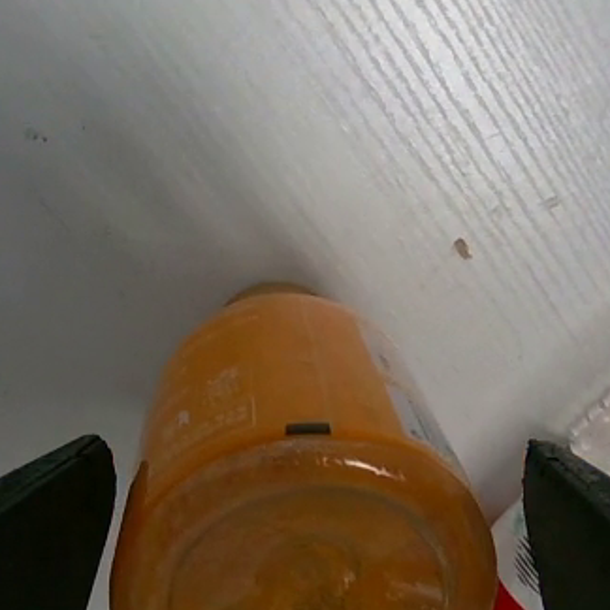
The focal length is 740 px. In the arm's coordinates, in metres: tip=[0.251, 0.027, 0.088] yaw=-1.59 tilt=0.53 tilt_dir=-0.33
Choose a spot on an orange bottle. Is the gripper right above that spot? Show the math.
Orange bottle: at (304, 577)
Where the gripper would land: (315, 455)
Gap right in the image ≈ -0.007 m
Gap up in the image ≈ -0.004 m
Image right, in the arm's axes = (cos(yaw), sin(yaw)) = (cos(-1.59), sin(-1.59)) = (-0.019, -1.000)
Image up, in the arm's axes = (-sin(yaw), cos(yaw)) = (1.000, -0.019)
Move = gap right * image right + gap up * image up = -0.007 * (-0.019, -1.000) + (-0.004) * (1.000, -0.019) = (-0.004, 0.007) m
Goal = tip + move = (0.251, 0.027) + (-0.004, 0.007) = (0.247, 0.034) m
Distance to move = sqrt((-0.004)^2 + 0.007^2) = 0.008 m
Lined up (within 0.02 m)? 0.008 < 0.02, so yes
